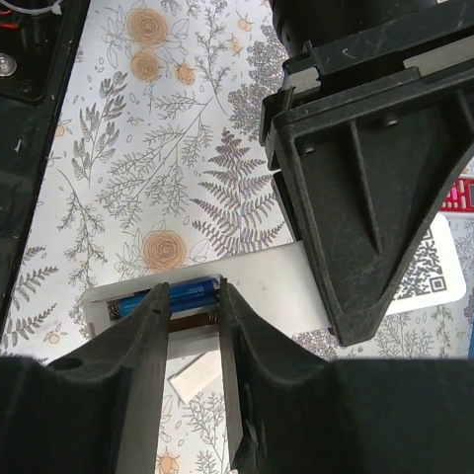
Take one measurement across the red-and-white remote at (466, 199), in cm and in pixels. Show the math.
Actual size ≈ 5.1 cm
Edge pixels: (466, 176), (466, 217)
Apparent size = 217 − 176 = 41 px
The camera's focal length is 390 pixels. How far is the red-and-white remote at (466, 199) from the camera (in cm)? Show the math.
Distance = focal length × actual size ÷ apparent size = 390 × 5.1 ÷ 41 = 48.5 cm
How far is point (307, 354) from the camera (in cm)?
8.2
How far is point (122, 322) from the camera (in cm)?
10.2
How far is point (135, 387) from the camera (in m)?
0.070
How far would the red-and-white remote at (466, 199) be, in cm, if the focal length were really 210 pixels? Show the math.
Distance = focal length × actual size ÷ apparent size = 210 × 5.1 ÷ 41 = 26.1 cm
